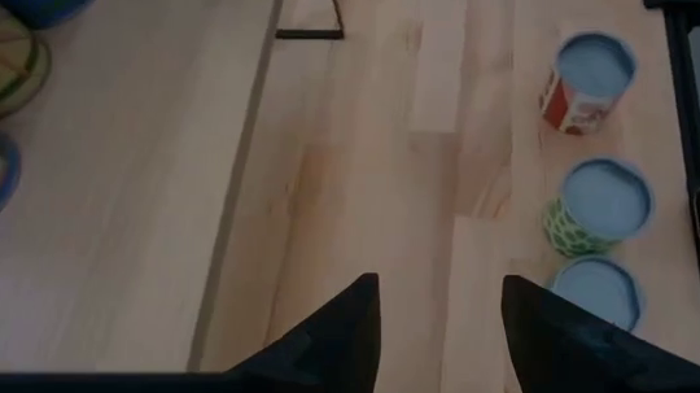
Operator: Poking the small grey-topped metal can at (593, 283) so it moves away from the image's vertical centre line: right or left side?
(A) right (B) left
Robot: B
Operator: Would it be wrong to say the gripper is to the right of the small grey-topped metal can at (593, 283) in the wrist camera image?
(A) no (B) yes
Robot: B
